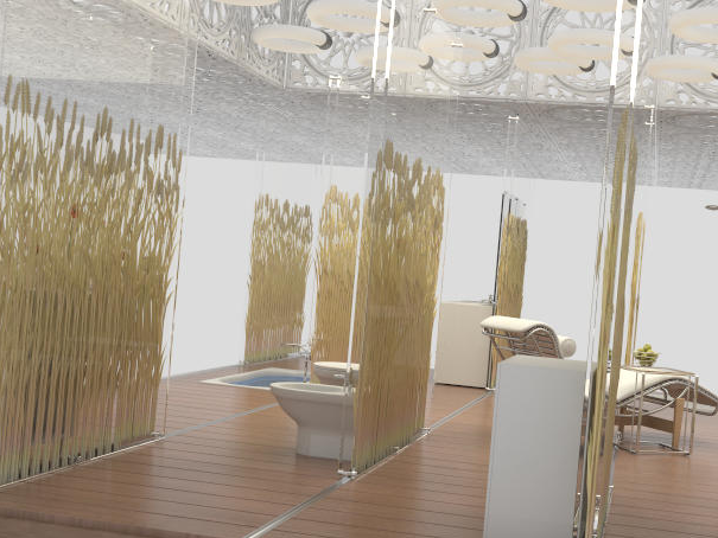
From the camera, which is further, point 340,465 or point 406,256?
point 406,256

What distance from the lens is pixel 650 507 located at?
5070 millimetres

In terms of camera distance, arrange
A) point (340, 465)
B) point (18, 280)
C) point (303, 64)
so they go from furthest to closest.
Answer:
1. point (303, 64)
2. point (340, 465)
3. point (18, 280)

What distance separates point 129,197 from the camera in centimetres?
543

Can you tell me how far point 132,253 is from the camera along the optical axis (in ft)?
18.0

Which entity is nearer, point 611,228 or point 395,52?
point 611,228

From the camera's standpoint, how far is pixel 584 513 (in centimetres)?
407

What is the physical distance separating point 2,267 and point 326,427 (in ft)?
6.78

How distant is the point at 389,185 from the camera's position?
5430 mm

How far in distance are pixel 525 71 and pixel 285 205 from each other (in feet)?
9.54

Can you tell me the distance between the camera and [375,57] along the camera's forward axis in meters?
5.25

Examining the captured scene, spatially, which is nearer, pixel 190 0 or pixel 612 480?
pixel 612 480

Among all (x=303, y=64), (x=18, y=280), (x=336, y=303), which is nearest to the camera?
(x=18, y=280)

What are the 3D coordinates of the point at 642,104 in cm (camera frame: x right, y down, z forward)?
(133, -77, 486)

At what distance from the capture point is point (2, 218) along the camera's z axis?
4433mm

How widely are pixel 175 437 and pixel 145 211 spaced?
137cm

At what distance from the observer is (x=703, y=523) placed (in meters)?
4.80

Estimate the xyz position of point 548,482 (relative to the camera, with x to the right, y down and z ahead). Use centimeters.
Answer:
(74, 83, 403)

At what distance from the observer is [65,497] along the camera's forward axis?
4488 millimetres

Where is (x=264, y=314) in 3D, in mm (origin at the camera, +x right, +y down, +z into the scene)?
(-963, 468, 10877)

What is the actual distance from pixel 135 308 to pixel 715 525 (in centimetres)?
308

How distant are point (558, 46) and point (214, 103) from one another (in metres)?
4.92

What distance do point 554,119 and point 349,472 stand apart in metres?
6.56
